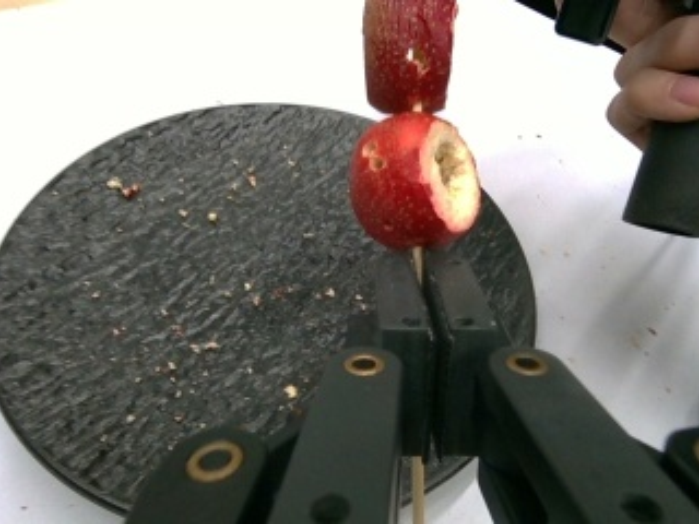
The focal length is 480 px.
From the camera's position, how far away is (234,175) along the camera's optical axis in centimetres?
23.6

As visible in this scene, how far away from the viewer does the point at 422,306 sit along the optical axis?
84 mm

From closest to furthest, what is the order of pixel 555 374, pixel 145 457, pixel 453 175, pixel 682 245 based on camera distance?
pixel 555 374 < pixel 453 175 < pixel 145 457 < pixel 682 245

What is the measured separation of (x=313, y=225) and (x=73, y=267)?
9.9cm

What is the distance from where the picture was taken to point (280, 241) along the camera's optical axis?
0.216m

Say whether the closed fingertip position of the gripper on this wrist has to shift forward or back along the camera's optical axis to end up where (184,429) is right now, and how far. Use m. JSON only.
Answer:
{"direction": "forward", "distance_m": 0.040}

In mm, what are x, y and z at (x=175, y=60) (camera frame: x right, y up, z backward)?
(-115, 134, -319)

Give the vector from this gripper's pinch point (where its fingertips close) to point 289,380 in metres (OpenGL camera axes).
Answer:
(-0.036, -0.035, -0.059)

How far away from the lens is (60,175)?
0.207 meters

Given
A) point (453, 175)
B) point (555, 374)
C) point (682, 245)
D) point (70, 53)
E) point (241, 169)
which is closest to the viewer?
point (555, 374)

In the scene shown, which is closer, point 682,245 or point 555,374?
point 555,374

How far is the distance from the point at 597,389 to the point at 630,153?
0.194m

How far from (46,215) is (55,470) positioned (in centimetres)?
10.5

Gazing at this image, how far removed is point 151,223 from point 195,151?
48mm

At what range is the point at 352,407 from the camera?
0.206ft

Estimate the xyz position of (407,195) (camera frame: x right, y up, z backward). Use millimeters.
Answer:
(11, 13, -91)

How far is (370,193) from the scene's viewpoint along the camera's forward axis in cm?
9.5

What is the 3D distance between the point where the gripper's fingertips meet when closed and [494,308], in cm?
9.3

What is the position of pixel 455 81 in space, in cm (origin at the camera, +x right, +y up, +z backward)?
(7.9, 13.4, -34.9)

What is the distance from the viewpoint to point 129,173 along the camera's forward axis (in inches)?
8.66

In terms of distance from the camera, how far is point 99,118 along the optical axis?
0.271m

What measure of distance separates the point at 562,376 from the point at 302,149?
206 millimetres

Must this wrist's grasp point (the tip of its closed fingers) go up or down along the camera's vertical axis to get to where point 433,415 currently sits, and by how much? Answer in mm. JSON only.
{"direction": "down", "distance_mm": 20}

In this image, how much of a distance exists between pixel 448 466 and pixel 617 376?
0.349 feet

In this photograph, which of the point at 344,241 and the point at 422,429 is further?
the point at 344,241

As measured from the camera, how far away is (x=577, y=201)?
10.79 inches

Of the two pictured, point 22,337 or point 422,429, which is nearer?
point 422,429
